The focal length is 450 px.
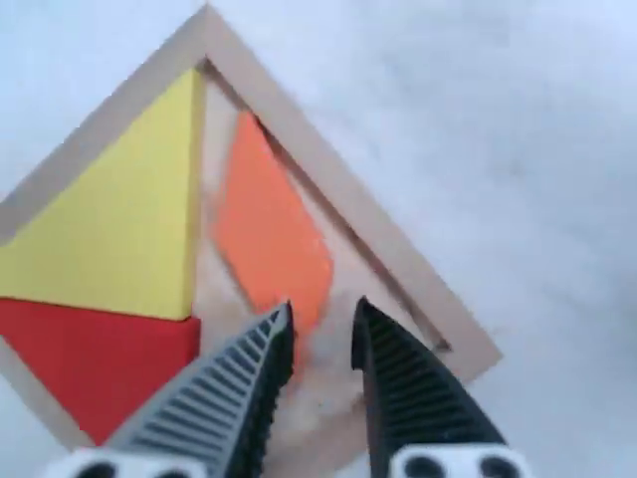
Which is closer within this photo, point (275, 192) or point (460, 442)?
point (460, 442)

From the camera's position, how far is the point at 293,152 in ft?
0.407

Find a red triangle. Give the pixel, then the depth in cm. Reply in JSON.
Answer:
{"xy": [91, 363], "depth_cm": 13.3}

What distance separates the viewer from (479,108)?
11.8cm

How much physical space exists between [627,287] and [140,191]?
0.134 meters

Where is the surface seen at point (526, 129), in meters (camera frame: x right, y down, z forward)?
(0.054, -0.029, 0.117)

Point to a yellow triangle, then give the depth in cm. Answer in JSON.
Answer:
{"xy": [120, 229], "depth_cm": 12.9}

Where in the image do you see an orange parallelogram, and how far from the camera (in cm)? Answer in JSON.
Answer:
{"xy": [270, 234], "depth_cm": 12.4}

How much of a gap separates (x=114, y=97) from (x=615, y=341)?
15.4 cm

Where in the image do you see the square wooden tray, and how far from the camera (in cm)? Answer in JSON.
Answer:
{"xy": [338, 183], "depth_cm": 12.4}

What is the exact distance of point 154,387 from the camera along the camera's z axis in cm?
13.1

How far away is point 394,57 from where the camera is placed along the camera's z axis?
119 millimetres

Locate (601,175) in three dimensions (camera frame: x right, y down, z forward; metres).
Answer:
(0.073, -0.017, 0.116)

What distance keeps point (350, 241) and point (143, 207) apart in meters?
0.059

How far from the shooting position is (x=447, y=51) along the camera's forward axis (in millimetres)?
117

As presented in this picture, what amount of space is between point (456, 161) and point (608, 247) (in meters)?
0.045

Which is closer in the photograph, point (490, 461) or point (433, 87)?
point (490, 461)

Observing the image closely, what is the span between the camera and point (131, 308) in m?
0.130

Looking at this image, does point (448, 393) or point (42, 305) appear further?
point (42, 305)

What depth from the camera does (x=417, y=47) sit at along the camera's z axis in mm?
118

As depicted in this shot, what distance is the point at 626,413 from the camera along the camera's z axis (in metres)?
0.123
